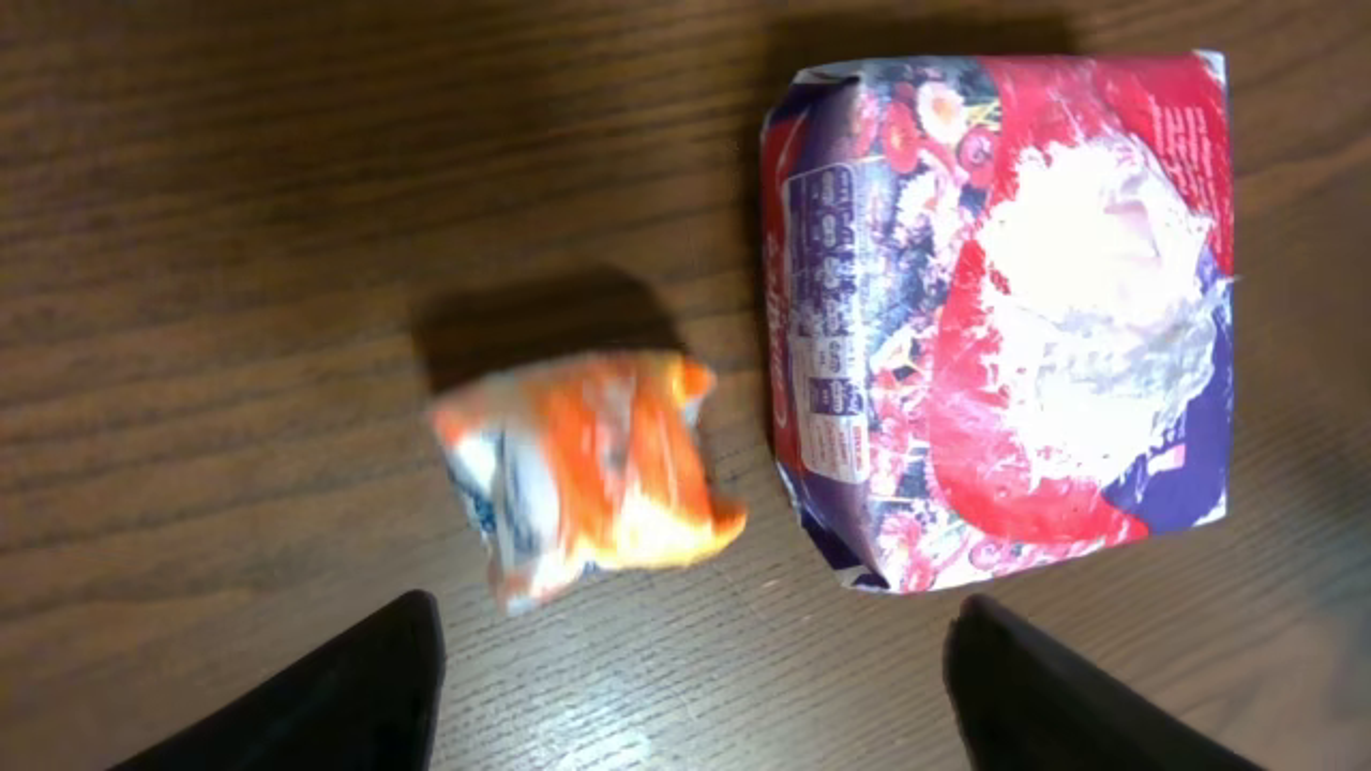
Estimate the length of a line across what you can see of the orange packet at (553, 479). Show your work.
Real size ~ 5.4 cm
Edges: (467, 503), (692, 441)
Apparent size = sqrt((692 - 467)**2 + (503 - 441)**2) = 233 px
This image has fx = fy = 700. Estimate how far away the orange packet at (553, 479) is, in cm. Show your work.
Depth = focal length * real size / apparent size = 700 * 5.4 / 233 = 16.2 cm
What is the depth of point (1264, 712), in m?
0.286
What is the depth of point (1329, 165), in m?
0.270
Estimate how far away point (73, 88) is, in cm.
15.2
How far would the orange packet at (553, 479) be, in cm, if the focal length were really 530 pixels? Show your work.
Depth = focal length * real size / apparent size = 530 * 5.4 / 233 = 12.3 cm
